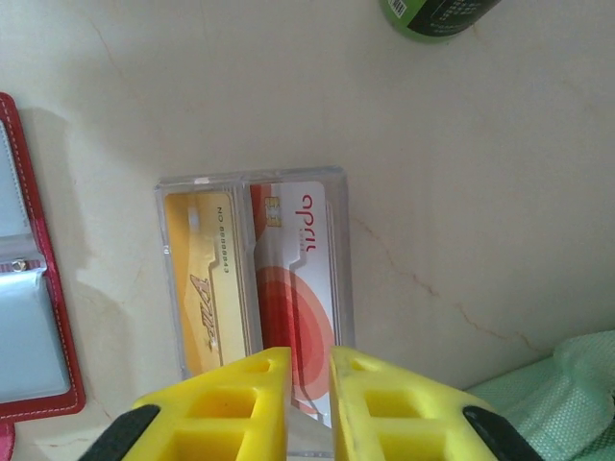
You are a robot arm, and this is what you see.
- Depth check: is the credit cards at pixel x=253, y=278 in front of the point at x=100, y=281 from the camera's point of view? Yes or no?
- yes
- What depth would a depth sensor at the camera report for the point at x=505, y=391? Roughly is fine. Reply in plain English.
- The distance from the camera to the point at x=505, y=391 is 7 inches.
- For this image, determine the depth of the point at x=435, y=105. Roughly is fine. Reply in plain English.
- The point at x=435, y=105 lies at roughly 7 inches from the camera.
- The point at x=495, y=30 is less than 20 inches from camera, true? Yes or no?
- yes
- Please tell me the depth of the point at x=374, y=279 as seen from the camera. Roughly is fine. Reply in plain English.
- In camera coordinates, the point at x=374, y=279 has a depth of 7 inches.
